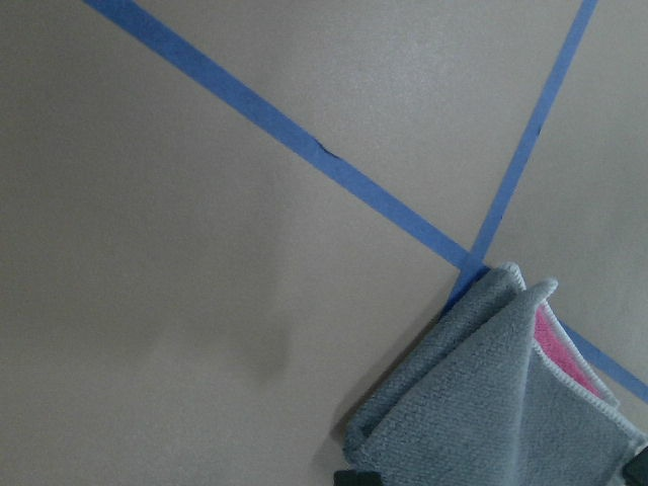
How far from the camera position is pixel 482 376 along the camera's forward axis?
0.221 meters

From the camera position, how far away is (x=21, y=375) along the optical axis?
156 millimetres

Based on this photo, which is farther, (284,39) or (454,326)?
(454,326)

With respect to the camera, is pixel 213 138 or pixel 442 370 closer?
pixel 213 138

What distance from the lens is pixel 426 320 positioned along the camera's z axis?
0.750 ft

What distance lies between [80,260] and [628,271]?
1.015 ft

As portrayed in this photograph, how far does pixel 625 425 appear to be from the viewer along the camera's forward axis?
0.863ft

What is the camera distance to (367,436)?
0.687 ft

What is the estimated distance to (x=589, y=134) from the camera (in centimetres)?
27.1

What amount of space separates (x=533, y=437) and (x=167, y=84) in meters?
0.244

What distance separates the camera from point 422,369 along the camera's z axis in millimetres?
219

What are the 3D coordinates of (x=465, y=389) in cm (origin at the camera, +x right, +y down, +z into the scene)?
(6.6, 6.7, 21.9)

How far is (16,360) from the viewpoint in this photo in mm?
155

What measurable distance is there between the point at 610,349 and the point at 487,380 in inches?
5.02

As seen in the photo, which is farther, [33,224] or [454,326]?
[454,326]

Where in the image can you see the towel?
[506, 414]

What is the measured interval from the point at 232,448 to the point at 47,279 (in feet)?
0.315

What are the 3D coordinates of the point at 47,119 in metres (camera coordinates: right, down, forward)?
(-0.090, -0.041, 0.153)
